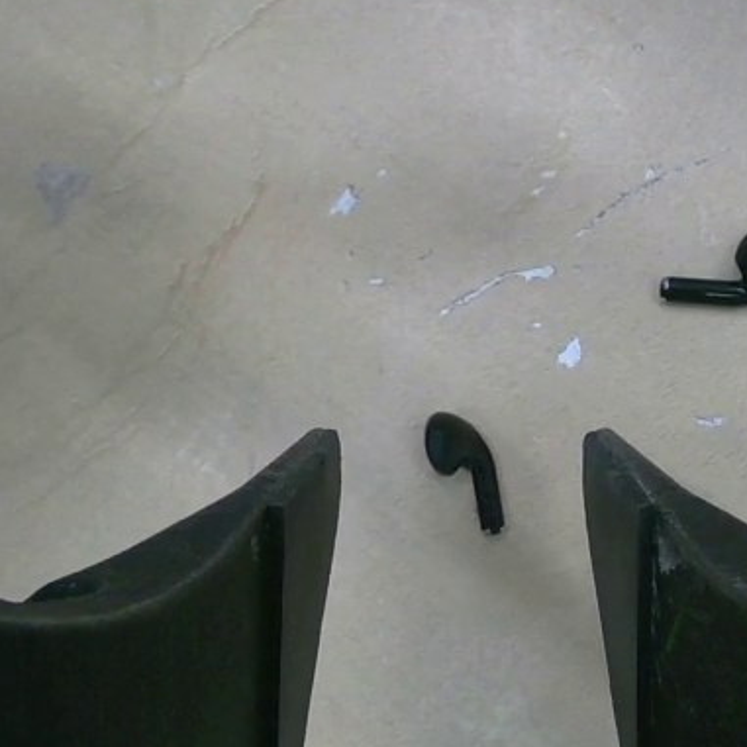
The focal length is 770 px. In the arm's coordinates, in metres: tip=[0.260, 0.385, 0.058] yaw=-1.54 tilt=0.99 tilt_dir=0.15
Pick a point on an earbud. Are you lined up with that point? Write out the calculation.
Earbud: at (457, 448)
Going straight down, the gripper lands at: (493, 444)
Error right in the picture ≈ -0.009 m
Error up in the picture ≈ -0.001 m
Picture right, in the arm's axes = (cos(yaw), sin(yaw)) = (cos(-1.54), sin(-1.54)) = (0.031, -1.000)
Picture up, in the arm's axes = (-sin(yaw), cos(yaw)) = (1.000, 0.031)
Move = error right * picture right + error up * picture up = -0.009 * (0.031, -1.000) + (-0.001) * (1.000, 0.031) = (-0.001, 0.009) m
Target = tip + move = (0.260, 0.385) + (-0.001, 0.009) = (0.259, 0.394) m
Distance to move = sqrt((-0.001)^2 + 0.009^2) = 0.009 m
Lined up (within 0.02 m)? 0.009 < 0.02, so yes
